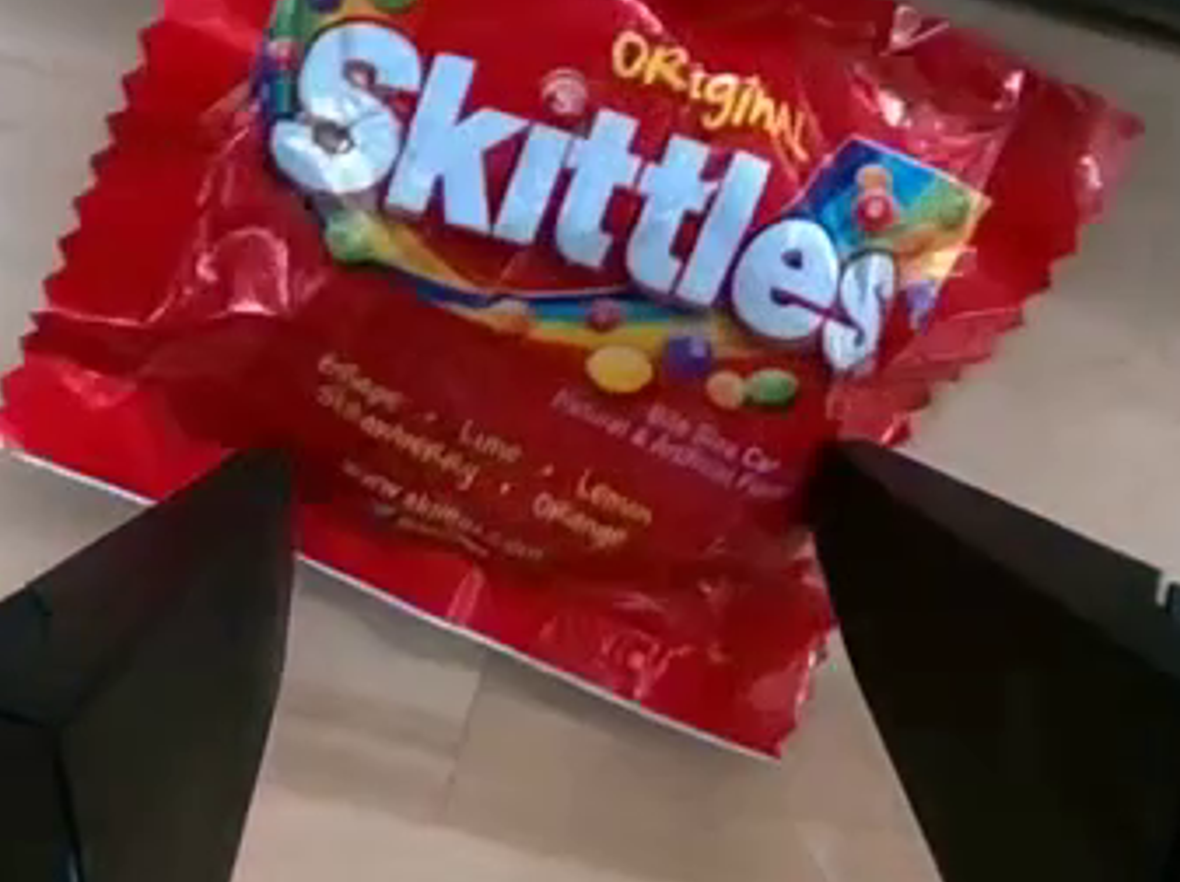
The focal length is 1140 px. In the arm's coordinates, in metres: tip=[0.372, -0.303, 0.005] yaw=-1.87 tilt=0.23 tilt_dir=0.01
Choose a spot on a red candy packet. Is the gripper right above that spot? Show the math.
Red candy packet: pixel (572, 218)
Where the gripper would land: (576, 486)
Offset right in the picture ≈ -0.002 m
Offset up in the picture ≈ 0.026 m
Picture right, in the arm's axes = (cos(yaw), sin(yaw)) = (cos(-1.87), sin(-1.87)) = (-0.295, -0.956)
Picture up, in the arm's axes = (-sin(yaw), cos(yaw)) = (0.956, -0.295)
Move = offset right × picture right + offset up × picture up = -0.002 × (-0.295, -0.956) + 0.026 × (0.956, -0.295) = (0.025, -0.006) m
Goal = tip + move = (0.372, -0.303) + (0.025, -0.006) = (0.397, -0.309) m
Length of the move = √(0.025² + (-0.006)²) = 0.026 m
Lined up (within 0.02 m)? 0.026 ≥ 0.02, so no
